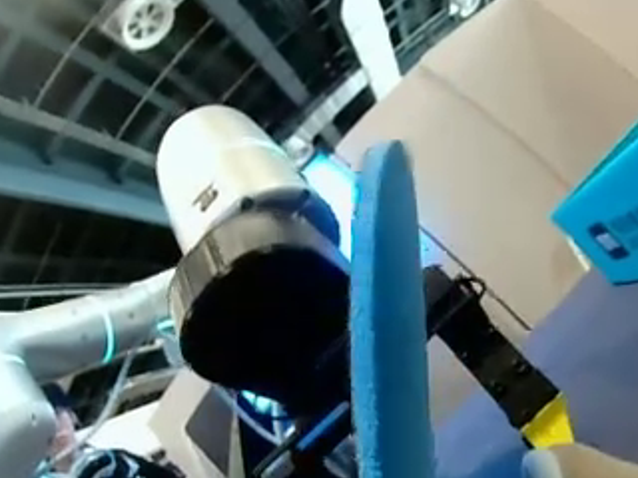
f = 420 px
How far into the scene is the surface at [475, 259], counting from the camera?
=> Approximately 1.85 metres.
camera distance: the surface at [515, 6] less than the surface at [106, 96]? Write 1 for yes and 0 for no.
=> 1
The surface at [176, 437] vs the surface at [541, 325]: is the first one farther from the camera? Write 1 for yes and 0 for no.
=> 1
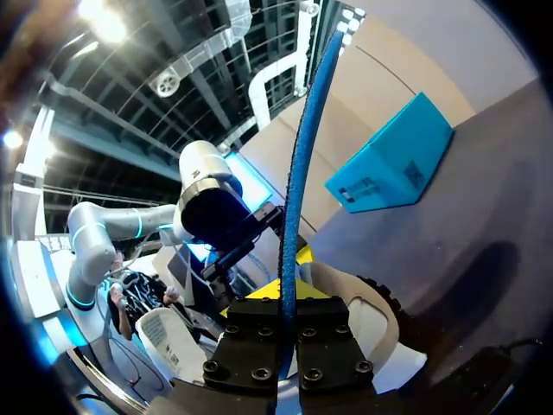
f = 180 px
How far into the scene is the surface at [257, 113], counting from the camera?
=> Approximately 5.08 metres.
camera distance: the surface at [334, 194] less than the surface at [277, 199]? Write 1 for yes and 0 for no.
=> 1
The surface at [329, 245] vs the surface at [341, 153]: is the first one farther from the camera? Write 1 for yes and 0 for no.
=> 0
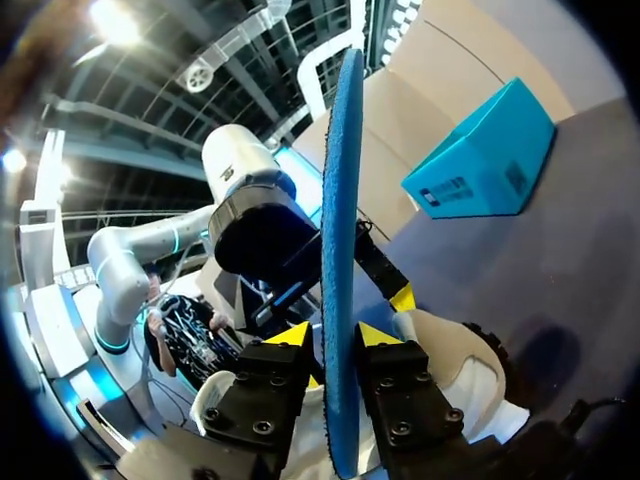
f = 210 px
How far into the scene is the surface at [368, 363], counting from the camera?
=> Approximately 0.07 metres.
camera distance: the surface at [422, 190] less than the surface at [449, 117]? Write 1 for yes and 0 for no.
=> 1
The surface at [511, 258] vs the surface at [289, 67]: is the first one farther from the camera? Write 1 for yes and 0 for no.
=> 0
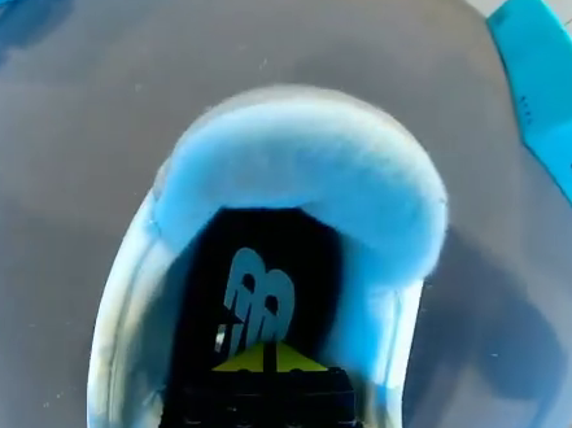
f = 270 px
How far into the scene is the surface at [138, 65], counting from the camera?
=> Approximately 0.15 metres.
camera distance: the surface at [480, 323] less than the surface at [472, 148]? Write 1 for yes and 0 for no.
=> 1
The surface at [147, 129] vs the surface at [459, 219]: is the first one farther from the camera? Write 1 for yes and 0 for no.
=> 0
